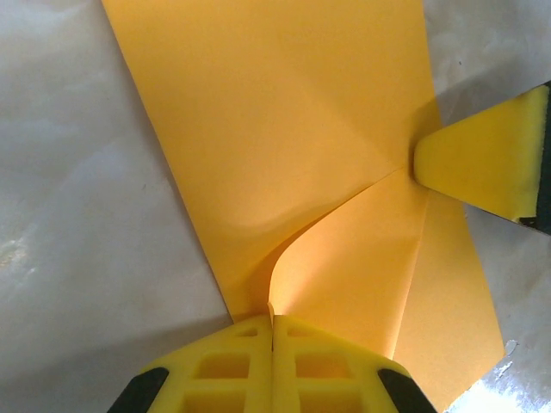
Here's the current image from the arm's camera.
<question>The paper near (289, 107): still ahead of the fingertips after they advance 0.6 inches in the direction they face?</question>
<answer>Yes</answer>
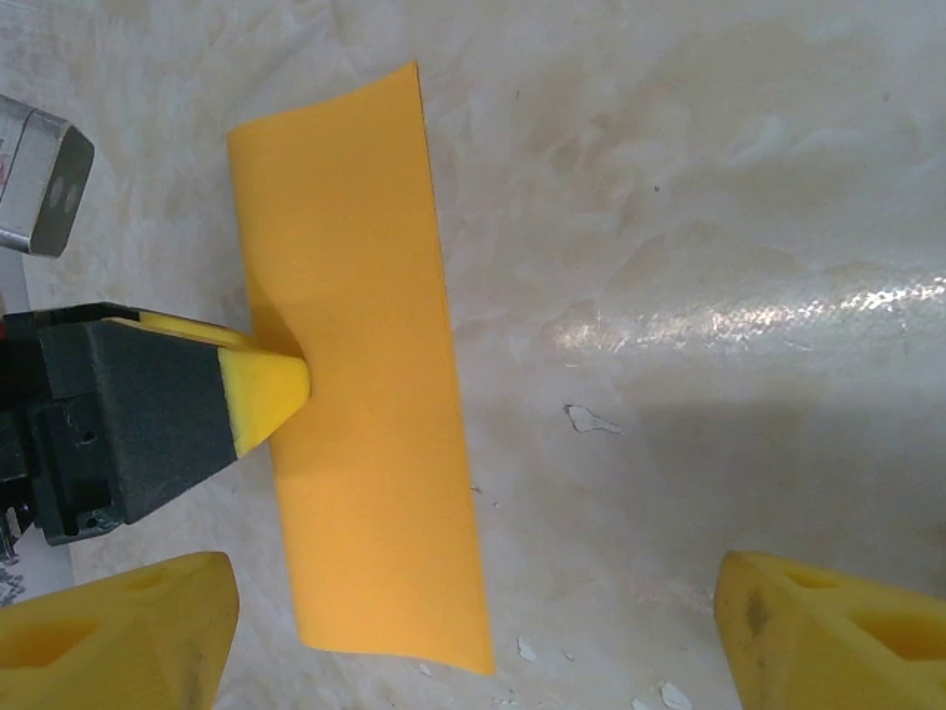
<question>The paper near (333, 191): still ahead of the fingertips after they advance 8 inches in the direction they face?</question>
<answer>No</answer>
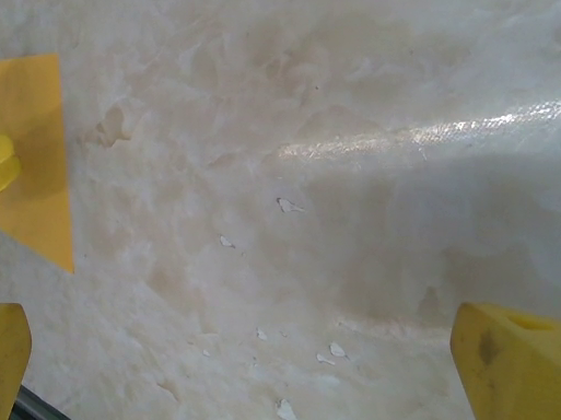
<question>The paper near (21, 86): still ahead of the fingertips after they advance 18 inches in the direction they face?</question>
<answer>No</answer>
